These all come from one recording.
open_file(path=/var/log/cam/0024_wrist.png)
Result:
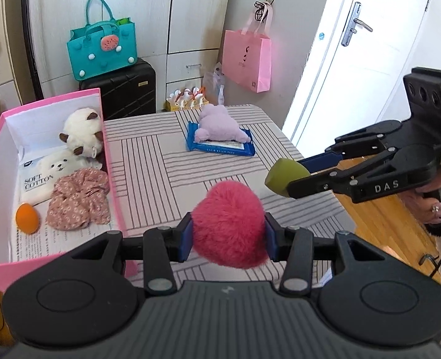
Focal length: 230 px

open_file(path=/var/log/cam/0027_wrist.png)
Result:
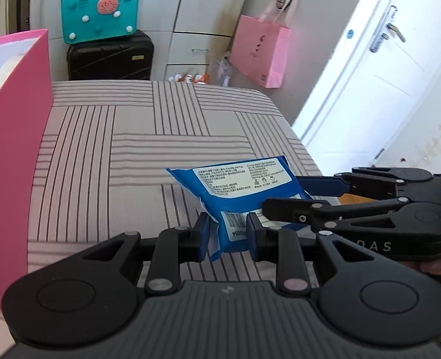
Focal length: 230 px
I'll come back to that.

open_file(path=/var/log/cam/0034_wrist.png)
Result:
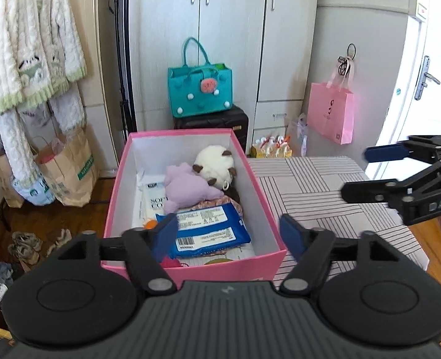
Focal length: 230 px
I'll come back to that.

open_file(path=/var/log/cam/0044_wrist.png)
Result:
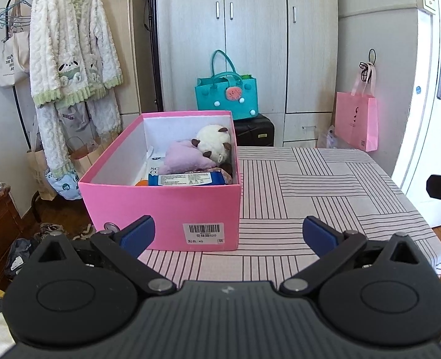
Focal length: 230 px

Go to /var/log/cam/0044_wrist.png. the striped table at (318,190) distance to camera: 16 inches
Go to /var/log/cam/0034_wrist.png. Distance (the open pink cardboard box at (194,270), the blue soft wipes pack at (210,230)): 5 inches
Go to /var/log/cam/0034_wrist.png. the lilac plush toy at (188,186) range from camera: 16 inches
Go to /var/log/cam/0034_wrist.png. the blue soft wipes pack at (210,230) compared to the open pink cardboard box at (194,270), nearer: the open pink cardboard box
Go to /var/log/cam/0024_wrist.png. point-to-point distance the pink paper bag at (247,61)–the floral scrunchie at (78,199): 38 inches
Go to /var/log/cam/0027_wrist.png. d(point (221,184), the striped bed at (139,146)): 5 inches
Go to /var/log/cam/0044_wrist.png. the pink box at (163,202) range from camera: 10 inches
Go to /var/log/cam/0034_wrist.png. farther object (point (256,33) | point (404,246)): point (256,33)
